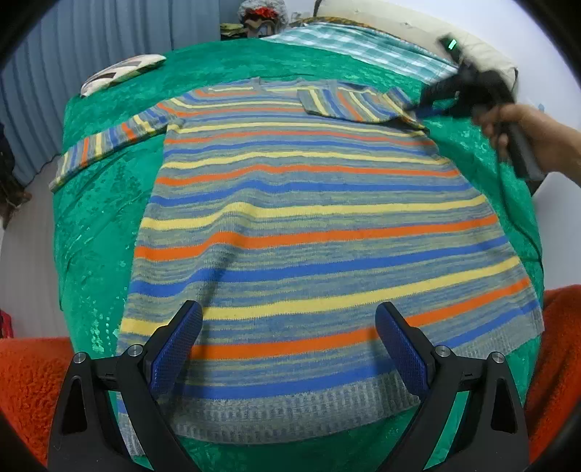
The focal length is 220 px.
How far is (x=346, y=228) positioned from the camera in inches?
6.63

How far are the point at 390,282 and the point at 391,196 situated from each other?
0.301ft

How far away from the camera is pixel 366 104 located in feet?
1.083

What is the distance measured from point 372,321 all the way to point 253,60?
30.57 inches

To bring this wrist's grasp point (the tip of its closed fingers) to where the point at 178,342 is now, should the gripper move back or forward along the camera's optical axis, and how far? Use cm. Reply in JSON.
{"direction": "back", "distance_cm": 5.0}

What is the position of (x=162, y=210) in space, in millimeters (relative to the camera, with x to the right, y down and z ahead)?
(-105, -26, 168)

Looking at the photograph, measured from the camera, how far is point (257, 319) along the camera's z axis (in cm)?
12.5

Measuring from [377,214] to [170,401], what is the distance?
20.2 centimetres

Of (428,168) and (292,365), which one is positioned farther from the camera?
(428,168)

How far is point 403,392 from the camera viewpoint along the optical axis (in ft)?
0.316

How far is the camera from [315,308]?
0.130 meters

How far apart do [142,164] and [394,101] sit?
43.8 centimetres

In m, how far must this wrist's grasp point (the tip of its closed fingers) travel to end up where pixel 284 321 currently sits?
0.014

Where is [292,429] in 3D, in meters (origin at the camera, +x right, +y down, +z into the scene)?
(0.003, 0.099, 0.086)

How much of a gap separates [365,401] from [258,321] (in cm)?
7.9

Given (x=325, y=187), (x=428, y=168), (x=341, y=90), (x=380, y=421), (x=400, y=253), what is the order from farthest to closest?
1. (x=341, y=90)
2. (x=428, y=168)
3. (x=325, y=187)
4. (x=400, y=253)
5. (x=380, y=421)

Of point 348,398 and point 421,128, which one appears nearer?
point 348,398

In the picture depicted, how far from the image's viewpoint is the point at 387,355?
112 mm

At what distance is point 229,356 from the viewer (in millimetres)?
110

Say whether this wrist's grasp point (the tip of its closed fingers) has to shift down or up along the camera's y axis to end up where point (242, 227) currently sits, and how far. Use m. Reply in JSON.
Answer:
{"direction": "up", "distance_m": 0.044}

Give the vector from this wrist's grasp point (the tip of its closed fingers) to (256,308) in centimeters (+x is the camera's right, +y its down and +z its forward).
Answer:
(-1.8, 0.6, -0.1)

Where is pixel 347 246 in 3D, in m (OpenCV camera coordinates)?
(0.044, 0.004, 0.158)

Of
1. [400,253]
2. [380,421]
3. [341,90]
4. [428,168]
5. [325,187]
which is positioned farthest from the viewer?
[341,90]

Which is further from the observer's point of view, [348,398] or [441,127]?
[441,127]

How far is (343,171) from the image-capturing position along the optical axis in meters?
0.212

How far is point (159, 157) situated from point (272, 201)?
0.156 metres

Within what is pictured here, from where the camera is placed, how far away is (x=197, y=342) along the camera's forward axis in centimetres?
11.3
